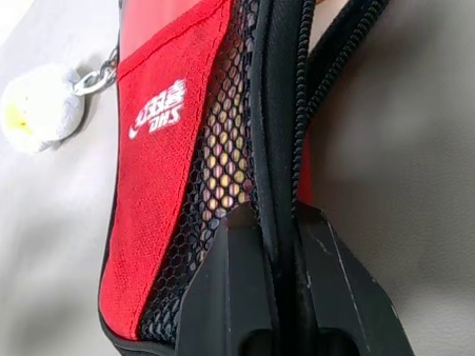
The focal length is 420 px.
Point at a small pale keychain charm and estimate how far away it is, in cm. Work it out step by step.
Position in the image: (43, 106)
Edges: (47, 66), (76, 129)
Size in the image = √((76 - 47)² + (129 - 66)²) = 69 px
Real size ≈ 4.7 cm
Depth = focal length · real size / size in the image = 420 · 4.7 / 69 = 28.6 cm
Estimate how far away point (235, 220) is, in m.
0.08
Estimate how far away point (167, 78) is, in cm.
15.1
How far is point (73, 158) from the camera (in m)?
0.30
